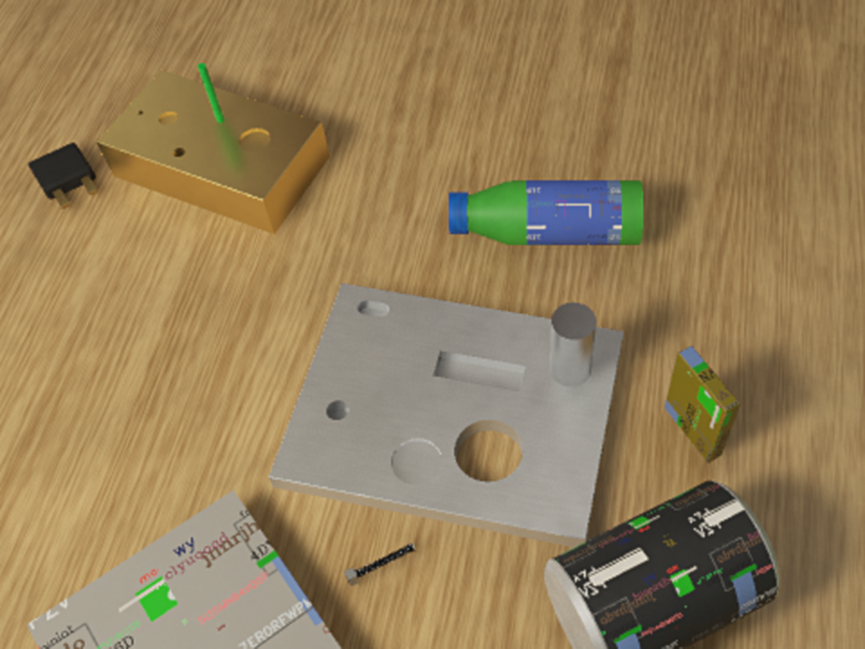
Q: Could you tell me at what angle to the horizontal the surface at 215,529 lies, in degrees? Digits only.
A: 0
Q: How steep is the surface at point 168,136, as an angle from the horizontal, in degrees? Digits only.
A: 0
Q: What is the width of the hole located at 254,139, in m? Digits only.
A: 0.02
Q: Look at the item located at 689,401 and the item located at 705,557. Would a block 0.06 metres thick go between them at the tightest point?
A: No.
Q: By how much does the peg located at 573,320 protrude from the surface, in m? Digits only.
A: 0.06
